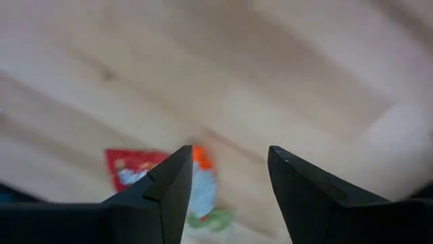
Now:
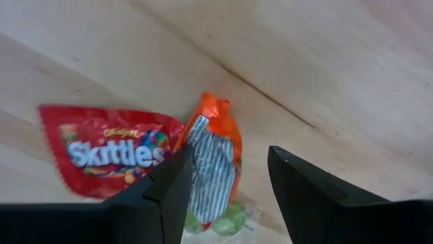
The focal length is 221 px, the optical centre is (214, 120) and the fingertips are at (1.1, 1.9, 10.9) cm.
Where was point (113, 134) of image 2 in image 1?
[146, 165]
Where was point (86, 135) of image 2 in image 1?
[131, 166]
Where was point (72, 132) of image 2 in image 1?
[122, 164]
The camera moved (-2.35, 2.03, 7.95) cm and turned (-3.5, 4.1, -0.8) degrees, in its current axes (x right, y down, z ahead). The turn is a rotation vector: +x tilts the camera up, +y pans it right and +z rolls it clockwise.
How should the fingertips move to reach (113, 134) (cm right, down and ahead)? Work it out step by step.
In image 1: (146, 165)
Lens distortion: small
With the camera's turn undone = (146, 165) rotated by (3.5, -4.1, 0.8) degrees = (129, 151)
Parallax in y = 151 - 134 = 17 px
Pixels from centre = 151 - 120 = 31 px
Depth = (focal length × move down - pixels from centre × move ahead) / parallax = (221 × 2.03 - 31 × 7.95) / 17 = (448.63 - 246.45) / 17 = 202.18 / 17 = 11.9 cm
Right of the camera = (x - centre x) × depth / focal length = (113 - 214) × 11.9 / 221 = -5.4 cm
Down from the camera = (y - centre y) × depth / focal length = (134 - 120) × 11.9 / 221 = 0.8 cm
Offset = (right, down, depth) - fingertips = (-5.4, 0.8, 11.9) - (1.1, 1.9, 10.9) = (-6.5, -1.1, 1.0) cm
Between the fingers? no
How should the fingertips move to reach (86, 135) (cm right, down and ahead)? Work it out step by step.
In image 1: (131, 166)
Lens distortion: small
With the camera's turn undone = (131, 166) rotated by (3.5, -4.1, 0.8) degrees = (113, 152)
Parallax in x = 113 - 86 = 27 px
Pixels from centre = 113 - 214 = -101 px
Depth = (focal length × move right - pixels from centre × move ahead) / parallax = (221 × (-2.35) - (-101) × 7.95) / 27 = (-519.35 - (-802.95)) / 27 = 283.6 / 27 = 10.5 cm
Right of the camera = (x - centre x) × depth / focal length = (86 - 214) × 10.5 / 221 = -6.1 cm
Down from the camera = (y - centre y) × depth / focal length = (135 - 120) × 10.5 / 221 = 0.7 cm
Offset = (right, down, depth) - fingertips = (-6.1, 0.7, 10.5) - (1.1, 1.9, 10.9) = (-7.2, -1.2, -0.4) cm
Between the fingers? no
